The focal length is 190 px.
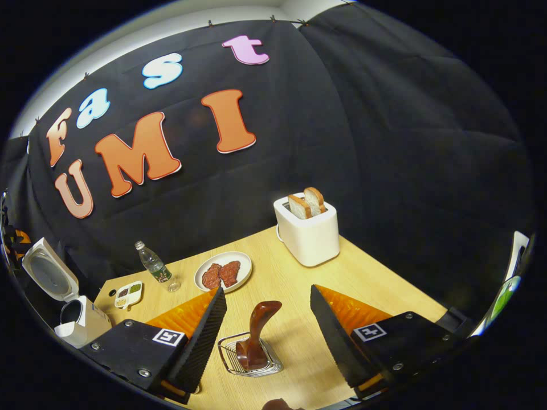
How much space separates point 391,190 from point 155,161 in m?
0.997

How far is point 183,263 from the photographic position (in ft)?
2.140

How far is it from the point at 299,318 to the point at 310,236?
0.222m

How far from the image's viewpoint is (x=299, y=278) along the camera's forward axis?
0.451m

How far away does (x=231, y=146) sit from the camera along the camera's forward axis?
2.275 feet

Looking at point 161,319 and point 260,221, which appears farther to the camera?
point 260,221

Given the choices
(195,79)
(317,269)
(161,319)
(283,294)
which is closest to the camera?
(161,319)

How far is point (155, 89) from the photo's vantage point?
49.8 cm

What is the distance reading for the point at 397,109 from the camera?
473 mm

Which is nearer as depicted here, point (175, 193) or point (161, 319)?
point (161, 319)

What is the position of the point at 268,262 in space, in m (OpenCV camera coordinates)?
(-0.015, 0.205, 0.548)

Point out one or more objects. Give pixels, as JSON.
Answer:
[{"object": "chopstick holder", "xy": [274, 369]}]

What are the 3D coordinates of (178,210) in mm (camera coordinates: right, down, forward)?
(-403, 27, 700)

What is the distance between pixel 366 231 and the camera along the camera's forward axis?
0.923 metres

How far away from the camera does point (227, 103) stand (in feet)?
2.061

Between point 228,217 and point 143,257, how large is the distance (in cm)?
41.8

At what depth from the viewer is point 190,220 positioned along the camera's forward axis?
73.1cm

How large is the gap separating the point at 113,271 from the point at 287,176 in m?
1.122
